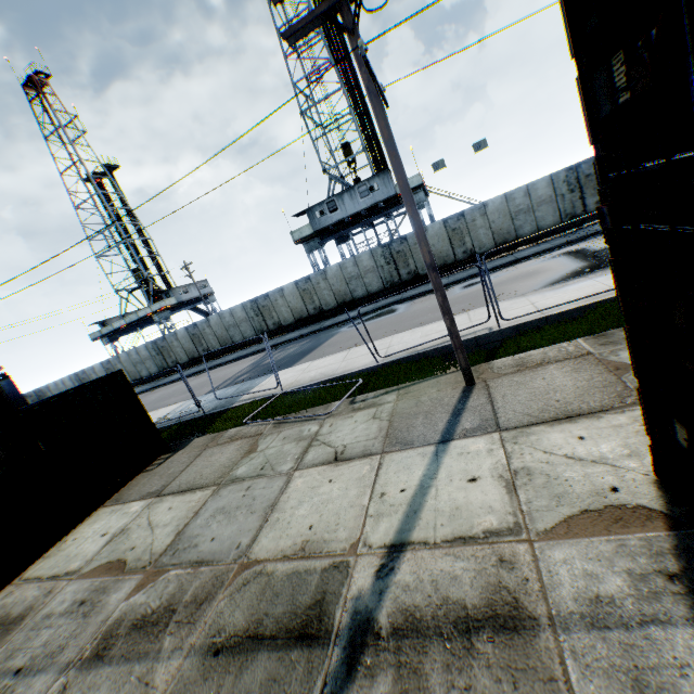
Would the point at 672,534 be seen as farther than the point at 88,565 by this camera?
No

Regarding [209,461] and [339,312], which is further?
[339,312]

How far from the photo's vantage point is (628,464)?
4109mm

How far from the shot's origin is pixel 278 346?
78.2ft

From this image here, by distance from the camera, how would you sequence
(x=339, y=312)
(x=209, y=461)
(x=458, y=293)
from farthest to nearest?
(x=339, y=312) > (x=458, y=293) > (x=209, y=461)

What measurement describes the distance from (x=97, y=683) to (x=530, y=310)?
11.6 meters

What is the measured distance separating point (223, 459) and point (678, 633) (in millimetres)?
8518

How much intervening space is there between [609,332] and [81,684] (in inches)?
403

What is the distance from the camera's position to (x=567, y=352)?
713cm

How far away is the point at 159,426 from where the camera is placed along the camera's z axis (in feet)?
48.7

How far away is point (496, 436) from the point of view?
554 centimetres

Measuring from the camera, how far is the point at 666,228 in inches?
94.0

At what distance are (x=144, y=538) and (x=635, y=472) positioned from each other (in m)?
8.17

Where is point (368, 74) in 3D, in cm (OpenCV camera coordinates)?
(37, -472, 600)

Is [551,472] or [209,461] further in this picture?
[209,461]

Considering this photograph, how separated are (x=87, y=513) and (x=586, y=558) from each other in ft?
35.3

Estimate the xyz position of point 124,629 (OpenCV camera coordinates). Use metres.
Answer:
(-3.08, 3.91, 4.80)

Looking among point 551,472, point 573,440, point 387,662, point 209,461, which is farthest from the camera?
point 209,461

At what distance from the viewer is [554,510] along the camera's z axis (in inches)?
155

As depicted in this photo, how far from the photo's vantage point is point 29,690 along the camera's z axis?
446cm

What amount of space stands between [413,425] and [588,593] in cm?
391

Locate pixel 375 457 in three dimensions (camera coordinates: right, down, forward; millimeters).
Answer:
(524, 2007, 6328)

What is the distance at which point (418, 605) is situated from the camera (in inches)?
139
